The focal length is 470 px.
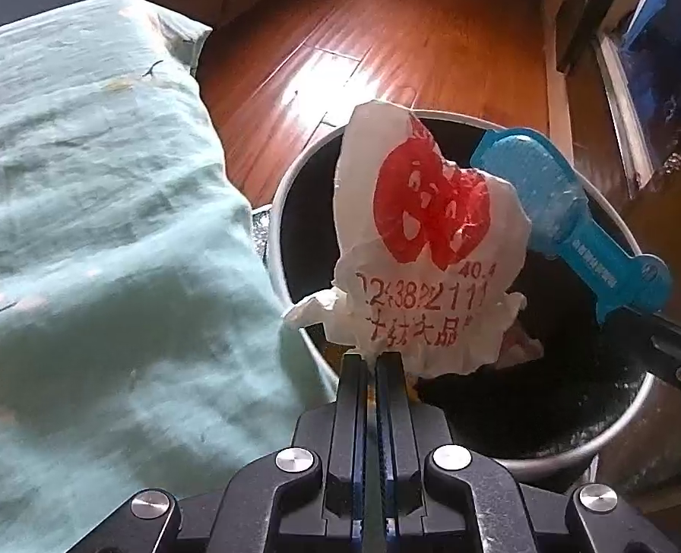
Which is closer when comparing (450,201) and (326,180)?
(450,201)

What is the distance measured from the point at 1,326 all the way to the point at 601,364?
10.50 inches

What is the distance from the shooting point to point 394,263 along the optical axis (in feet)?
0.350

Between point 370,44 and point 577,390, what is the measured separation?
3.806 ft

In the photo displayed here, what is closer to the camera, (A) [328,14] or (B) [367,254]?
(B) [367,254]

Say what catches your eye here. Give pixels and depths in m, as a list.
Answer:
- green flowered cloth (58, 260): 0.145 m
- round black trash bin (621, 420): 0.164 m

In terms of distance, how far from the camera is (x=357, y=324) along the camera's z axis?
112 mm

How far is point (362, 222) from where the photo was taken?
107mm

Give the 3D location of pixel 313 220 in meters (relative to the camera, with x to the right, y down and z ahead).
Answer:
(-0.013, -0.027, 0.228)

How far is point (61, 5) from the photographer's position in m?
0.461

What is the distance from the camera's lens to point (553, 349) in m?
0.270

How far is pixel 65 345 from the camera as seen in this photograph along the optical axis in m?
0.126

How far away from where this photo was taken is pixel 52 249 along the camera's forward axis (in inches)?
5.78

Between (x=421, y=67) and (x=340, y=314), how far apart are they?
46.60 inches

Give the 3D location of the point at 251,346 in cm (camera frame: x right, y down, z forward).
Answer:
(-2.7, 2.1, 13.8)

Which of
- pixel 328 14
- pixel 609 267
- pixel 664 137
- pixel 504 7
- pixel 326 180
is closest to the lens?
pixel 609 267

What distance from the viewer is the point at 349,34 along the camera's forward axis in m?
1.166

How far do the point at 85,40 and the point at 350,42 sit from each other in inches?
41.98
